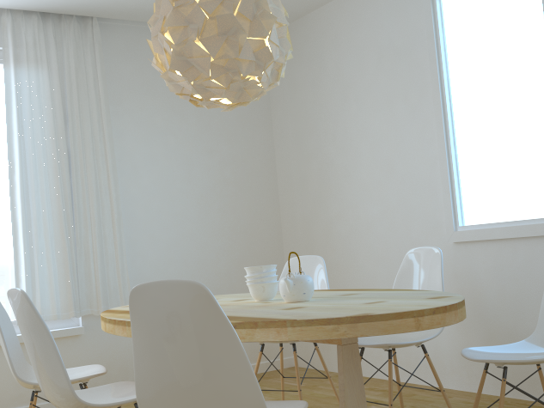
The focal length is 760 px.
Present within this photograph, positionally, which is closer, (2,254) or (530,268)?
(530,268)

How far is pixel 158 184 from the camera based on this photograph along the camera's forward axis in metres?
5.65

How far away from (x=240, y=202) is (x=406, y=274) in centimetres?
232

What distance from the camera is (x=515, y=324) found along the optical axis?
422cm

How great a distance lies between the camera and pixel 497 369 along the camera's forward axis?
14.3ft

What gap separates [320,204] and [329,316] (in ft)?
10.9

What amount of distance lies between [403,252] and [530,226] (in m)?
1.08

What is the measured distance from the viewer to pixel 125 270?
5370mm

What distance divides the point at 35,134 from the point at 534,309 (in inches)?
132

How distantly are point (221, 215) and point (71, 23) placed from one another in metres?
1.77

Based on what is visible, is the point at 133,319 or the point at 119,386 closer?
the point at 133,319

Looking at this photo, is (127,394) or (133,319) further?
(127,394)

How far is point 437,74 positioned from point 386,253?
126 cm

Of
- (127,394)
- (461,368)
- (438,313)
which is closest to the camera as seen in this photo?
(438,313)

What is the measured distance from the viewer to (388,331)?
7.74 ft

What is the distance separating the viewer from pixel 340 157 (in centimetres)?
549

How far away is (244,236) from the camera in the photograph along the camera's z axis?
19.7ft

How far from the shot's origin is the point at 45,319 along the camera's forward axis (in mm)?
4989

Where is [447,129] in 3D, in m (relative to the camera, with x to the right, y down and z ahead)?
(1.05, -0.45, 4.55)

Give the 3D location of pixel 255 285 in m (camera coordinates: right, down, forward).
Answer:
(-0.07, 0.36, 3.40)

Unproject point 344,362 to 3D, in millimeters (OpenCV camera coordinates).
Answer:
(263, 576, 2764)

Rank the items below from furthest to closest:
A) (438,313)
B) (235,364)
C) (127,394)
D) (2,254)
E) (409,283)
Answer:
(2,254) > (409,283) > (127,394) > (438,313) > (235,364)

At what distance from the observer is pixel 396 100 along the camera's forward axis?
497 centimetres
